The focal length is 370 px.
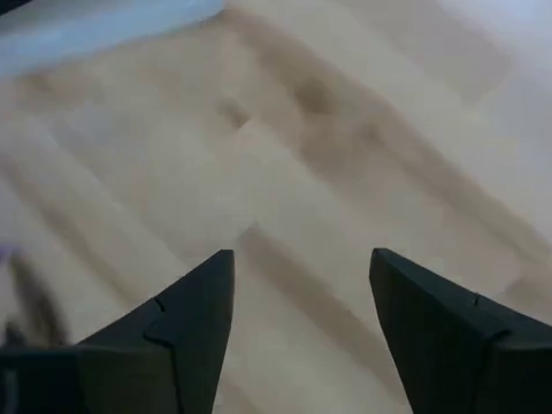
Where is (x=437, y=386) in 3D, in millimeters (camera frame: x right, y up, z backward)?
(32, -35, -72)

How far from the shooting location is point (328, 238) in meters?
0.221

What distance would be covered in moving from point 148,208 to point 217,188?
1.79 inches

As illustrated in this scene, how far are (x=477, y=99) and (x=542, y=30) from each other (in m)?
0.058

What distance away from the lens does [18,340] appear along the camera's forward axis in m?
0.228

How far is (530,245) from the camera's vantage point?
20.8 cm

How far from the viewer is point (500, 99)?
21.8cm

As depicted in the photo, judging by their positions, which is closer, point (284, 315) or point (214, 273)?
point (214, 273)

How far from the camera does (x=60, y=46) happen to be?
246 mm

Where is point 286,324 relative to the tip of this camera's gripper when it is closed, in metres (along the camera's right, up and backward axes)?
(-0.004, -0.051, -0.111)

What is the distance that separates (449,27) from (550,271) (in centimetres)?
15.6

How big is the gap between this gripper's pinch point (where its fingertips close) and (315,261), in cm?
11.4

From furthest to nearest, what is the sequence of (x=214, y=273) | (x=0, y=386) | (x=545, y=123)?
1. (x=545, y=123)
2. (x=214, y=273)
3. (x=0, y=386)

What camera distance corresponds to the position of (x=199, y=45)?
0.238 meters

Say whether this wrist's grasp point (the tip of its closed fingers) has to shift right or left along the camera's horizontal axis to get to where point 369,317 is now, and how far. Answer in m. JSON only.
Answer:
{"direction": "right", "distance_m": 0.044}

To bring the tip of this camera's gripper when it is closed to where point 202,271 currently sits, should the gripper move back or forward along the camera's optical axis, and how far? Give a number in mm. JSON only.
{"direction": "back", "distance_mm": 21}

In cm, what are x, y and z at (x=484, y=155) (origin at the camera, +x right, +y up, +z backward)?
(12.1, 3.0, -21.4)

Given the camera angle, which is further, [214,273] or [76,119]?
[76,119]

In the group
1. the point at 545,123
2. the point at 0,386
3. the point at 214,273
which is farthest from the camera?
the point at 545,123

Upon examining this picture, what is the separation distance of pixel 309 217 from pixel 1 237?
7.73 inches

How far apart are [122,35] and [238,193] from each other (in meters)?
0.131

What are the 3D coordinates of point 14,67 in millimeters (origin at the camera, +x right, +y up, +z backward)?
(-175, 93, -247)

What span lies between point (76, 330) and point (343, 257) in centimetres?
16.9

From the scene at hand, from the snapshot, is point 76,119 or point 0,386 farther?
point 76,119

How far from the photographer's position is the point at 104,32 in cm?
24.5

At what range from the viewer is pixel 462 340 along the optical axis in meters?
0.064

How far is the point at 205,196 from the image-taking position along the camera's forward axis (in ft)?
0.759
